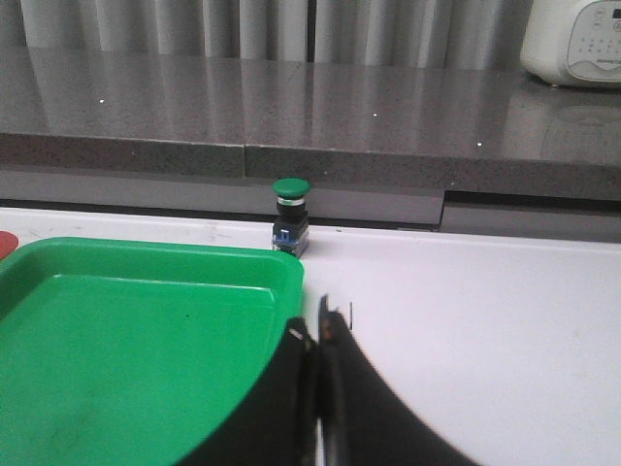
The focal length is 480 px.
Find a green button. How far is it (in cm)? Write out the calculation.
Pixel: (287, 188)
Opposite edges: (273, 187), (310, 187)
Size in the image = 310 - 273 = 37 px
Actual size: about 3.6 cm
Depth = focal length * actual size / size in the image = 480 * 3.6 / 37 = 46.7 cm
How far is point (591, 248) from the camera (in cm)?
53.1
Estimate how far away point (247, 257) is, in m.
0.436
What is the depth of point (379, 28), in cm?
103.6
